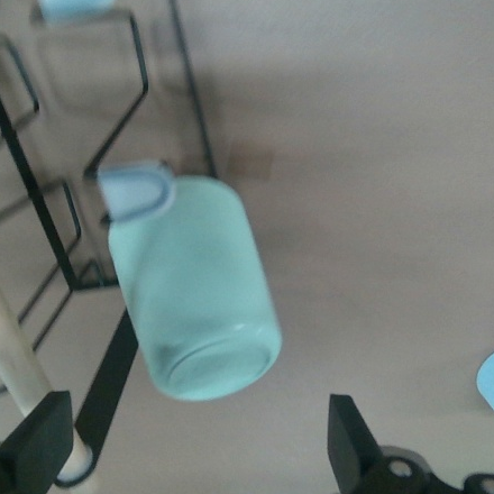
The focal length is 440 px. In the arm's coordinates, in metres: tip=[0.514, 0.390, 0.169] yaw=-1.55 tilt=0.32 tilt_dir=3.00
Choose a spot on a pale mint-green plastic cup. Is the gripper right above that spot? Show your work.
Pale mint-green plastic cup: pixel (197, 287)
Spot straight below the gripper: (211, 347)
Offset right in the image ≈ -0.008 m
Offset up in the image ≈ 0.020 m
Image right, in the arm's axes = (cos(yaw), sin(yaw)) = (cos(-1.55), sin(-1.55)) = (0.021, -1.000)
Image up, in the arm's axes = (-sin(yaw), cos(yaw)) = (1.000, 0.021)
Move = offset right · image right + offset up · image up = -0.008 · (0.021, -1.000) + 0.020 · (1.000, 0.021) = (0.020, 0.008) m
Target = tip + move = (0.514, 0.390) + (0.020, 0.008) = (0.534, 0.398) m
Length of the move = √(0.020² + 0.008²) = 0.022 m
Lined up (within 0.02 m)? 0.022 ≥ 0.02, so no
